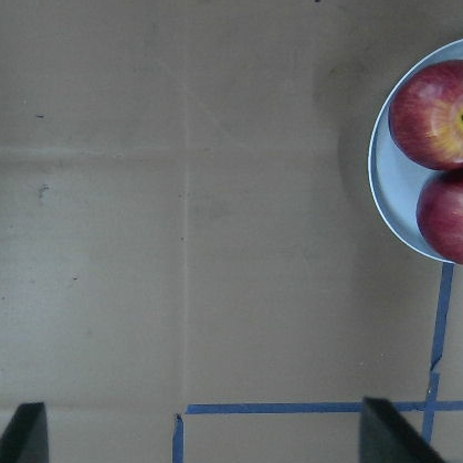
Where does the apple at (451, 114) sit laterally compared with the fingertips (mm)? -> Right 186 mm
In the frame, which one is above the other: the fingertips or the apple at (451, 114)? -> The apple at (451, 114)
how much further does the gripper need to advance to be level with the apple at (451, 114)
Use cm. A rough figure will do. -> 21 cm
